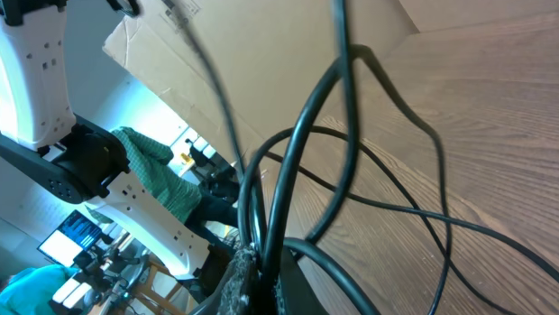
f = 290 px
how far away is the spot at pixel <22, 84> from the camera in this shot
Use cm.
28.0cm
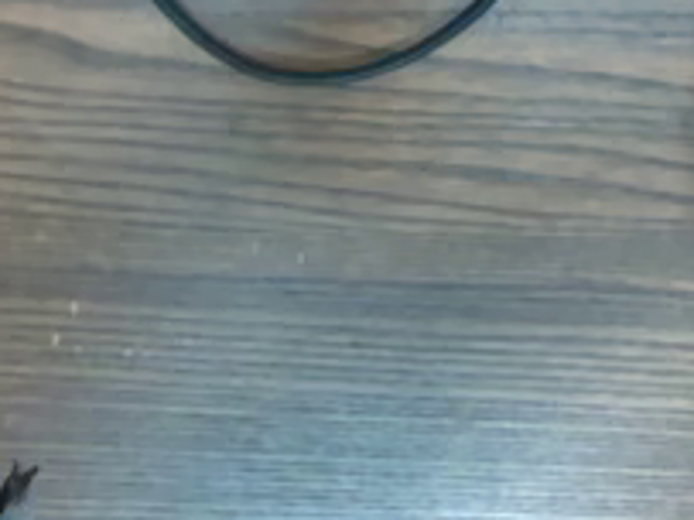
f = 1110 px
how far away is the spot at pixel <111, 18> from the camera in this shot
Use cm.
31.4cm
